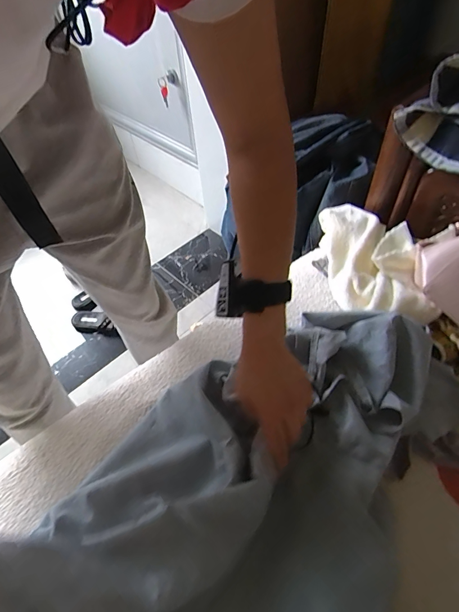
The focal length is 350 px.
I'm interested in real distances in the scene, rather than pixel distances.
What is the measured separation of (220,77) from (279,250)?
0.17m

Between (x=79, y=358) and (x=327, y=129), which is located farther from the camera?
(x=79, y=358)

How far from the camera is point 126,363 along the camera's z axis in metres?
1.11

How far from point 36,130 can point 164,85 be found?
3.576ft

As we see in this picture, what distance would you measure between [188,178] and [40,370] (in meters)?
1.17

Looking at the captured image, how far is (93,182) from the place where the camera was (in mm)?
489

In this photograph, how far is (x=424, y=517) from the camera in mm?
459

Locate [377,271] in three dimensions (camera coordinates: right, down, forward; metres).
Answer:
(0.249, -0.057, 0.595)

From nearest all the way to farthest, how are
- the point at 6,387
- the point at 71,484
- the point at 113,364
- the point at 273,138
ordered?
the point at 273,138 → the point at 71,484 → the point at 6,387 → the point at 113,364

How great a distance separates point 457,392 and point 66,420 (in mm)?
572

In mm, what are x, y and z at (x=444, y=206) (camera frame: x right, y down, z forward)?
(379, -175, 620)

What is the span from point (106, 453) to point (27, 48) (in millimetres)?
455

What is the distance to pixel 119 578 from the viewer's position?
32.6cm

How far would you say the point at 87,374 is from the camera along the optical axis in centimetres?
111.8

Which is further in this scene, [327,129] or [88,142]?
[327,129]

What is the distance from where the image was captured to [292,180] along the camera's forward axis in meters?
0.35

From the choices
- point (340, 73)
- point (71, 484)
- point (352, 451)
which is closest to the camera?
point (352, 451)

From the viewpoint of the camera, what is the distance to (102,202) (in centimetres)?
50.9

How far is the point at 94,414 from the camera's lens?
1.757 feet

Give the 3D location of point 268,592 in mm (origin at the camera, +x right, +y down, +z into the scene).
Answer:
(36, 264, 325)

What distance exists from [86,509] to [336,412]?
1.049 ft

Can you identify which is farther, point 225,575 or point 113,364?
point 113,364

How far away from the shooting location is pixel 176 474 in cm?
43.7
